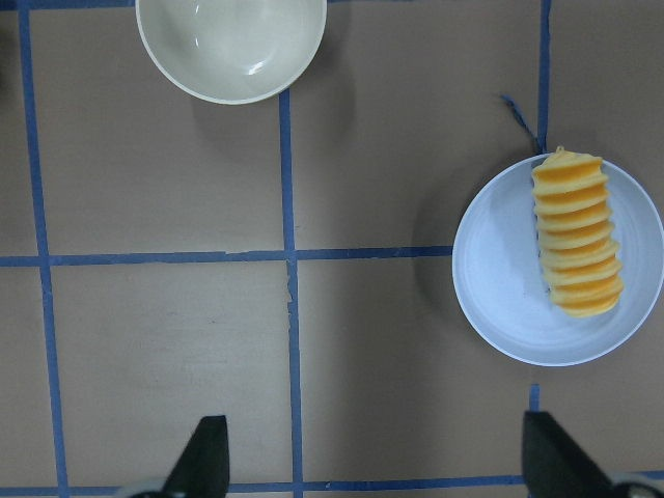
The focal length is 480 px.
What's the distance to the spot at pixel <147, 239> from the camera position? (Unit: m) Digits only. 0.465
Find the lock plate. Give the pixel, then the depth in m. Lock plate not found
